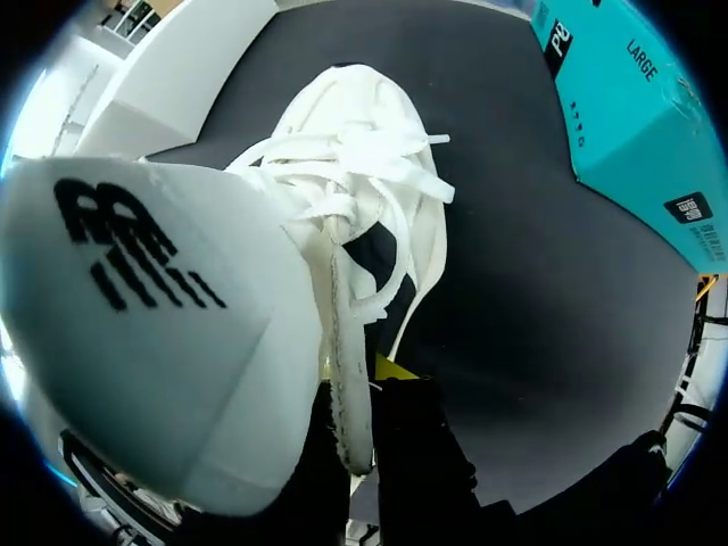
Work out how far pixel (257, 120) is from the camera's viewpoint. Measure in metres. 0.197 m
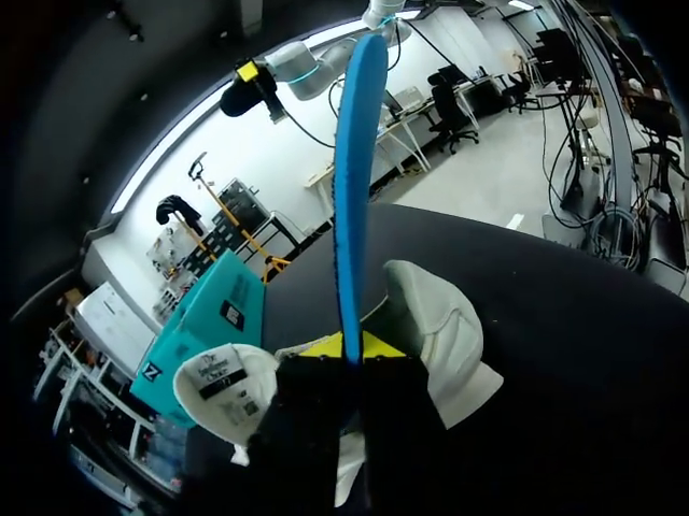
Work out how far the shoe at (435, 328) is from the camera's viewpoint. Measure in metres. 0.108 m
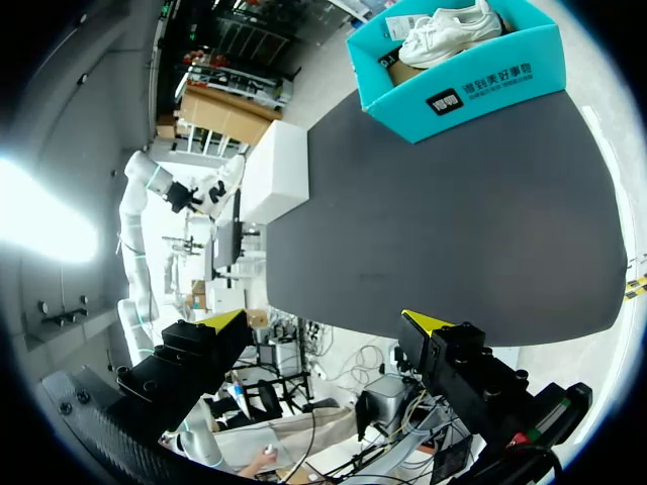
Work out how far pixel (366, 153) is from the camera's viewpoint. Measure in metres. 0.518 m
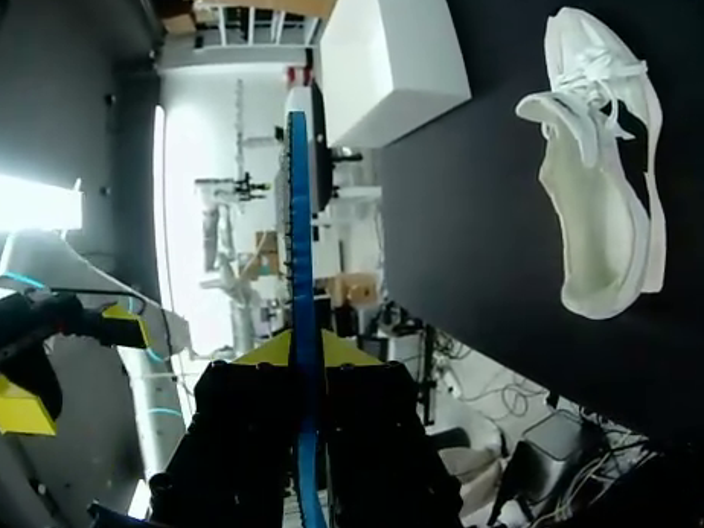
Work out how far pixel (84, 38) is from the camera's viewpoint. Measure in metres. 2.125 m
